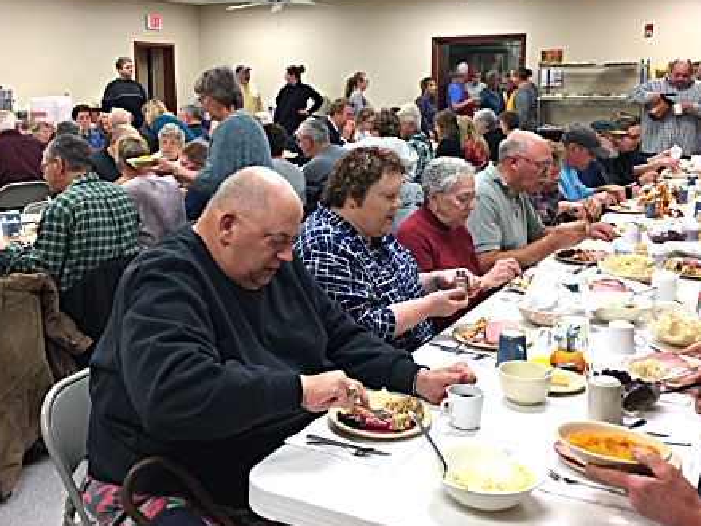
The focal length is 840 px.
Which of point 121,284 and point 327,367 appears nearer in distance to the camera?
point 121,284

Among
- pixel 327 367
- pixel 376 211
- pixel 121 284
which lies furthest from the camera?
pixel 376 211

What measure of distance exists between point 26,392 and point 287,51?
1151 cm

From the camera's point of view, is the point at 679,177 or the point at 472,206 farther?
the point at 679,177

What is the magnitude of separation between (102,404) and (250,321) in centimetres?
37

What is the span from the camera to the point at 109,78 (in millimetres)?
12316

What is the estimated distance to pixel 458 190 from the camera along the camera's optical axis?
3.04m

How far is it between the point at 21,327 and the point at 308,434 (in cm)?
170

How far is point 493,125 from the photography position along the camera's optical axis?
8.64 meters

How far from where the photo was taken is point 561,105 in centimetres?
1223

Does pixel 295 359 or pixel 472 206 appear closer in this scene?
pixel 295 359

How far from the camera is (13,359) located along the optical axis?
3.00m

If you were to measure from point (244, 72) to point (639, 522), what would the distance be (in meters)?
11.4

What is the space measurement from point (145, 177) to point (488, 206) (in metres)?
1.78

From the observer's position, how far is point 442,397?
1957 millimetres

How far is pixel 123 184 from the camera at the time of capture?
14.2ft

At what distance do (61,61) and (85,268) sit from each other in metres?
8.95

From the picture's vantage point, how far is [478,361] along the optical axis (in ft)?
7.44

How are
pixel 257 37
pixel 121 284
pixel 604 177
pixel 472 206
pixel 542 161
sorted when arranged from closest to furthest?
1. pixel 121 284
2. pixel 472 206
3. pixel 542 161
4. pixel 604 177
5. pixel 257 37

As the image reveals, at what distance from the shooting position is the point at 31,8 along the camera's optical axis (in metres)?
10.8

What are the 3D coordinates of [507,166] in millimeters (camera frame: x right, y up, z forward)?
(708, 436, 3825)

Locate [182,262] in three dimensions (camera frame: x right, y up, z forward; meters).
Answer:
(-0.35, 0.00, 1.74)

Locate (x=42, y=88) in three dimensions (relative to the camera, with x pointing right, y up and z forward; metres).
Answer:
(-4.17, 2.36, 11.12)
